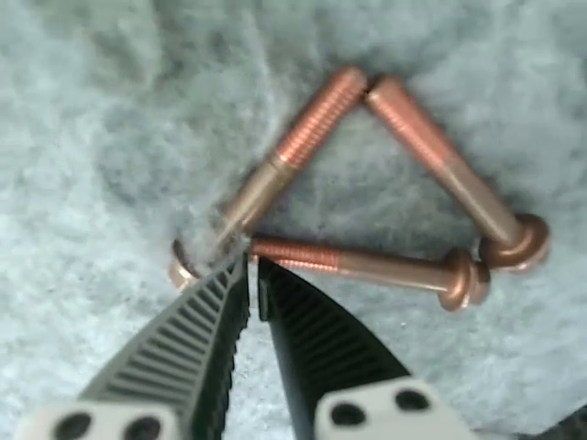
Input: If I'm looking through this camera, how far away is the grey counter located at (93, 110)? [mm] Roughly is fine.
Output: 103mm
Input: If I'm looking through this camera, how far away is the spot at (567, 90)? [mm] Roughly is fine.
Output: 109mm
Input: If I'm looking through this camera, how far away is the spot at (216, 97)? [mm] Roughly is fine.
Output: 103mm
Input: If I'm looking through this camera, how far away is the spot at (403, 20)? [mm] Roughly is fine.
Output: 97mm
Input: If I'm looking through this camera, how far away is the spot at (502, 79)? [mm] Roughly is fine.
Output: 106mm
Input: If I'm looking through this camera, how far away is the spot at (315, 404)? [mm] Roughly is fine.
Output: 79mm
